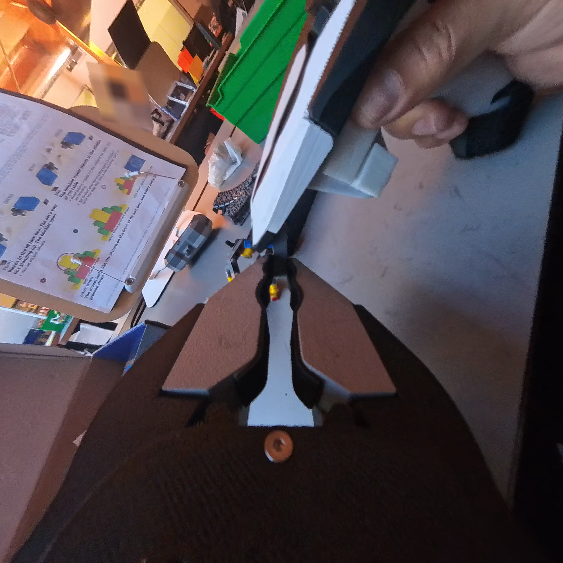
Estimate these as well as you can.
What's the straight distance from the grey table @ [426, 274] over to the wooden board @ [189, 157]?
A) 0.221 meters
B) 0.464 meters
B) 0.464 meters
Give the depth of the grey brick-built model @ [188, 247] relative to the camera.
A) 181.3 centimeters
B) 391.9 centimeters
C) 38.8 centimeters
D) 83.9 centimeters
C) 38.8 centimeters
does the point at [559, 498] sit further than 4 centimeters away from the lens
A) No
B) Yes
B) Yes
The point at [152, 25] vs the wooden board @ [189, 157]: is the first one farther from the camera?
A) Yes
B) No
A) Yes
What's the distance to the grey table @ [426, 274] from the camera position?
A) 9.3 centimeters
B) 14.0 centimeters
B) 14.0 centimeters
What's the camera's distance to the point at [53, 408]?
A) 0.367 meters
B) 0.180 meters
A) 0.367 meters
